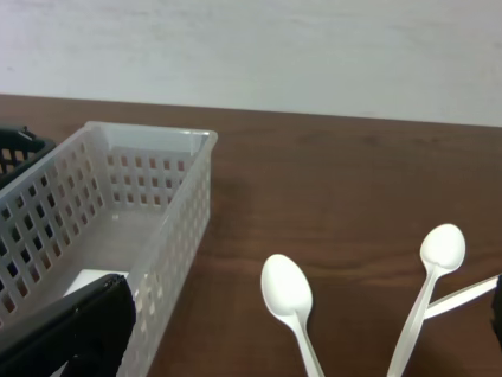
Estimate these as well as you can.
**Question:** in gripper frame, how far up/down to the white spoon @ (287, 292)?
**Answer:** down 14.1 centimeters

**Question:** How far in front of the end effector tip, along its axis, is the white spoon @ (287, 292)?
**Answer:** ~15.6 centimeters

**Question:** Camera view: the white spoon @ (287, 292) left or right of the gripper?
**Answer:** left

